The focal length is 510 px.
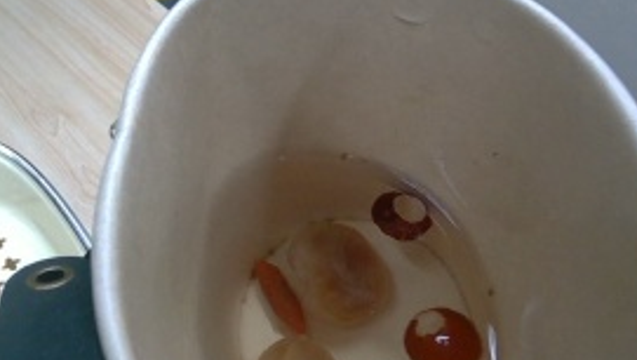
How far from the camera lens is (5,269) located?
0.214 m

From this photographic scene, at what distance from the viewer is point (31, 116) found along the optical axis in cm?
39.1

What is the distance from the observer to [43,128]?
38.7 centimetres

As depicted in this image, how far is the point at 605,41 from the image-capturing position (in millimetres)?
1188

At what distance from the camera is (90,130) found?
1.309 ft

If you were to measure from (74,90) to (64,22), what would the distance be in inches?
3.79

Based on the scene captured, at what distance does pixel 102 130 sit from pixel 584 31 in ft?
3.879

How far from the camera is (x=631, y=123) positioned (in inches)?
2.84

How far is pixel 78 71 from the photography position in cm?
43.5

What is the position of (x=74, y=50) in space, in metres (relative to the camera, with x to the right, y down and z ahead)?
(-0.222, -0.117, 0.450)

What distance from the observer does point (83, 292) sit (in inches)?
2.65

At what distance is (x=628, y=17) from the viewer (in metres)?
1.134

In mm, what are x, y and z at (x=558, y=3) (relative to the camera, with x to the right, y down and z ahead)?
(577, -425, 1214)

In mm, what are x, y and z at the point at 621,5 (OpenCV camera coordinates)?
(678, -390, 1130)

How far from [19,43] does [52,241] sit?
0.993 feet
